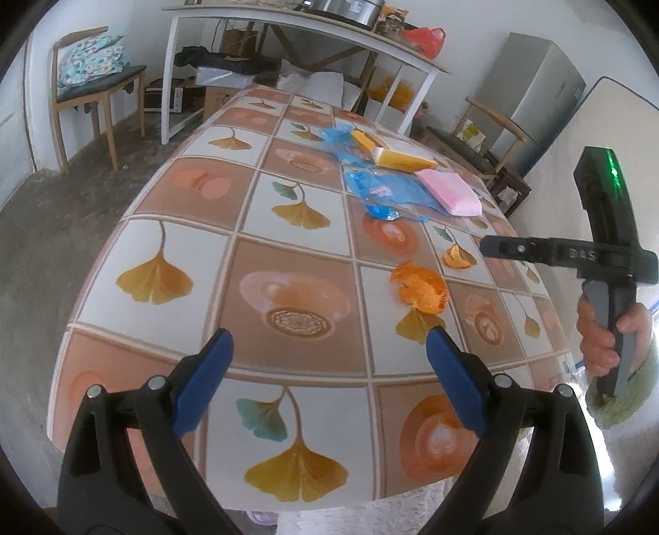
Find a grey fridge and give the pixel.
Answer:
(535, 95)

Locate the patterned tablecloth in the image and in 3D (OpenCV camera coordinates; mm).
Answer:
(297, 214), at (-30, -43, 222)

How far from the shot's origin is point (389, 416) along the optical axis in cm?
13.3

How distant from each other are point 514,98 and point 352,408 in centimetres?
226.7

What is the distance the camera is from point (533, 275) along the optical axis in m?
0.337

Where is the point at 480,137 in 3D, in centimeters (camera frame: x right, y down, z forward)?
(118.3, -98.4, 155.3)

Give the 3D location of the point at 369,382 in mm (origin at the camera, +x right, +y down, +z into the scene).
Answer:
(25, 75, 145)

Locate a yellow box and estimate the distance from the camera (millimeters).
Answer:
(401, 158), 346 millimeters

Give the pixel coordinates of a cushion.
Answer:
[95,69]

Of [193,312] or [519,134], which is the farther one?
[519,134]

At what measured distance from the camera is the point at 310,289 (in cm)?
17.6

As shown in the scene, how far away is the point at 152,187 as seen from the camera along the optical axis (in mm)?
181

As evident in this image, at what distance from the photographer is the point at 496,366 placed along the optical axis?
184 mm

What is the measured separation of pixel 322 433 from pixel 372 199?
0.242 meters

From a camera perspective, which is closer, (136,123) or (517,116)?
(136,123)

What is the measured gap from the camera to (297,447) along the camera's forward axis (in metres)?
0.106

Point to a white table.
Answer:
(288, 21)

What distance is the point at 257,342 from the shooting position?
138 mm

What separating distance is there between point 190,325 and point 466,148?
1.542 m

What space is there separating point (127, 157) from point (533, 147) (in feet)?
9.207

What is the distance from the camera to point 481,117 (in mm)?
1656

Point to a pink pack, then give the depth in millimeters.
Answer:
[448, 191], 331 millimeters

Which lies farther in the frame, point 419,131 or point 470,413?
point 419,131
